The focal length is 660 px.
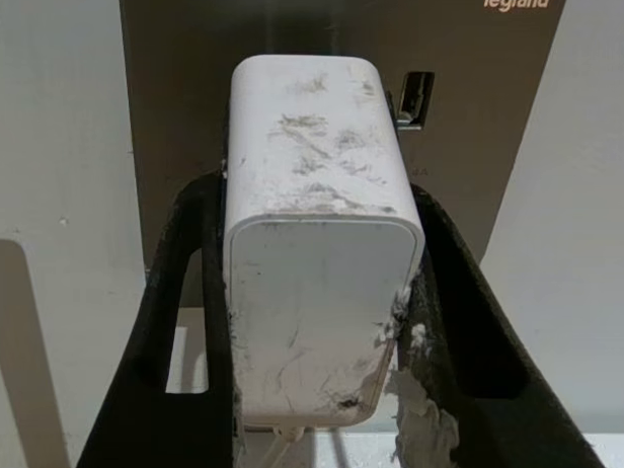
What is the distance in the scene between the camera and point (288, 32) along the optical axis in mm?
124

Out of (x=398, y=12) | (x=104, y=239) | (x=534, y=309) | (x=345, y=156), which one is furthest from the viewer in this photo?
(x=534, y=309)

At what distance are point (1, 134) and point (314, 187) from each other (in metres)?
0.08

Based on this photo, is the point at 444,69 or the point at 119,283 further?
the point at 119,283

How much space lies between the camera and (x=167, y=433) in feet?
0.24

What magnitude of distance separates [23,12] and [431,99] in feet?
0.27

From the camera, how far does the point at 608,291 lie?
192 mm

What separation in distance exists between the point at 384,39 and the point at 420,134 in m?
0.02

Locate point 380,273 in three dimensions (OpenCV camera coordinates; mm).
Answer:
(10, 6, 103)

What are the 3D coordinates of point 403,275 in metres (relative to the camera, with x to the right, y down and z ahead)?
(0.014, 0.006, 0.104)

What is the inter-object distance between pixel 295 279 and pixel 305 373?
0.93 inches

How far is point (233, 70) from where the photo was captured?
127mm

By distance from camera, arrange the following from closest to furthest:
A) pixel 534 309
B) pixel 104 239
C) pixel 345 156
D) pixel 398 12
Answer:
pixel 345 156, pixel 398 12, pixel 104 239, pixel 534 309

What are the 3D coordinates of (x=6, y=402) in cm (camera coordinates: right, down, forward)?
(-9.2, 5.1, 19.2)

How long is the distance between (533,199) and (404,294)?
75 mm

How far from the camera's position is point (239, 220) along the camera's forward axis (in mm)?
95

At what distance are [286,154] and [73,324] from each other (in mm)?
102

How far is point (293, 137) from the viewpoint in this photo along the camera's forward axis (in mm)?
106

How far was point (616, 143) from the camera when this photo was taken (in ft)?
0.53

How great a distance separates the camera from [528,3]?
0.416 feet

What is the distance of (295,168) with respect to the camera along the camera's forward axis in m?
0.10

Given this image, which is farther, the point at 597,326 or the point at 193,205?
the point at 597,326

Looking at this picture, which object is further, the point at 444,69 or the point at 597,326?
the point at 597,326
